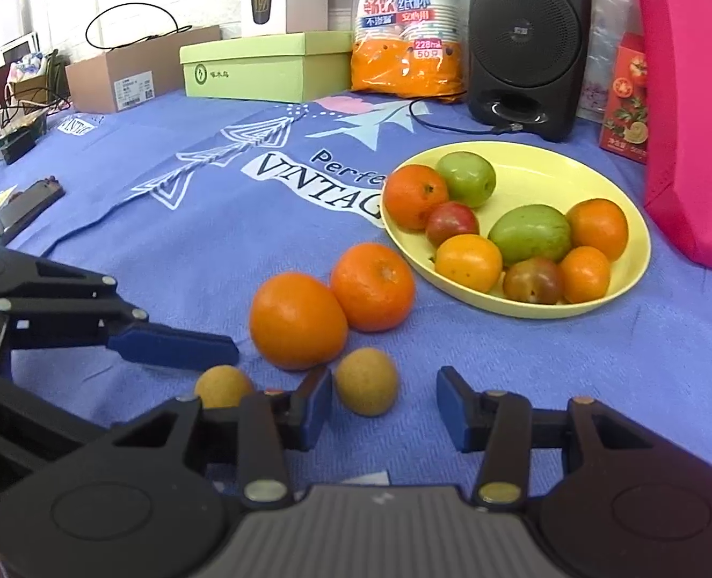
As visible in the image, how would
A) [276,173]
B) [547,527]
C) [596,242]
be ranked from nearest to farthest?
[547,527]
[596,242]
[276,173]

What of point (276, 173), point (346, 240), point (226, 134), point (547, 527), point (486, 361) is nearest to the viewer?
point (547, 527)

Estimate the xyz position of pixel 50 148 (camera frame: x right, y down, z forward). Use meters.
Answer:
(-0.525, -0.231, 0.499)

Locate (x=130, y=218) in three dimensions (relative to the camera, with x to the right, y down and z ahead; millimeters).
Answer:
(-187, -57, 288)

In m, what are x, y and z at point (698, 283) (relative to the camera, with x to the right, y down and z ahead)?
(0.232, -0.002, 0.197)

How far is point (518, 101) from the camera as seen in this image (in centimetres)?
36.1

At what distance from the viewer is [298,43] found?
41.3 cm

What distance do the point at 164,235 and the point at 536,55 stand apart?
1.209 feet

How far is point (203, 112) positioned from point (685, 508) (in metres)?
0.587

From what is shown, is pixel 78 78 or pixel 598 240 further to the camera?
pixel 78 78

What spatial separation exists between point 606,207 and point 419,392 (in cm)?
15.3

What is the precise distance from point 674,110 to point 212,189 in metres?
0.361

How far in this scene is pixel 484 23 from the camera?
0.325m

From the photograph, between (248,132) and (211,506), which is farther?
(248,132)

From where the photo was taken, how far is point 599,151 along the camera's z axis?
1.038ft

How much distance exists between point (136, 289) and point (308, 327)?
0.133 meters

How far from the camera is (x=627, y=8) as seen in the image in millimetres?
302

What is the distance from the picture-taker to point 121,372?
0.573 feet

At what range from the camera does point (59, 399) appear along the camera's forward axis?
0.160 metres

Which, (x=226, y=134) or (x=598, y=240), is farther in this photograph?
(x=226, y=134)

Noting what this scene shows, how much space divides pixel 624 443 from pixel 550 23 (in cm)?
38.0

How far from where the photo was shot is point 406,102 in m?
0.449

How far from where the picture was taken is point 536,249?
0.199 metres
